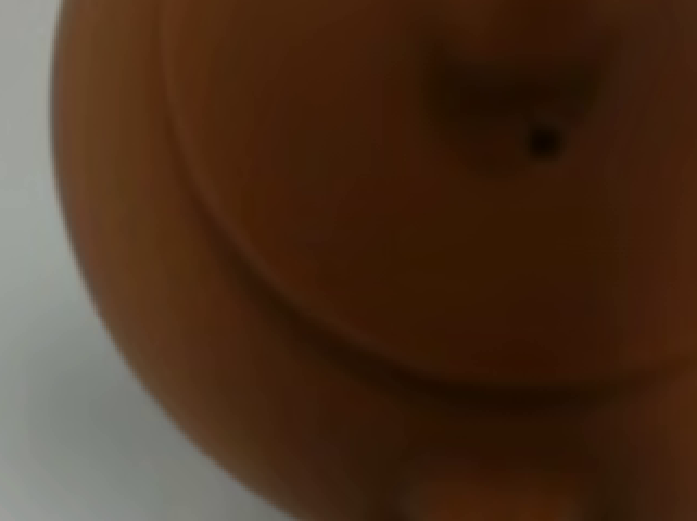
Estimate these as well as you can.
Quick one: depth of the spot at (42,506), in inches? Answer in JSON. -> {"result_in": 10.6}
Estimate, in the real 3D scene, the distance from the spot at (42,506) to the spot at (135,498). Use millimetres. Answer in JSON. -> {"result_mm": 23}
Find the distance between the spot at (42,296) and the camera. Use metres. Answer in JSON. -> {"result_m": 0.274}
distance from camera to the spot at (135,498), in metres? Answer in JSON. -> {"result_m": 0.257}
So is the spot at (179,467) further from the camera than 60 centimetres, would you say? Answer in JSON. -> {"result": false}
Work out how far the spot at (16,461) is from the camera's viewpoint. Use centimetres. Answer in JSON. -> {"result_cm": 27.3}
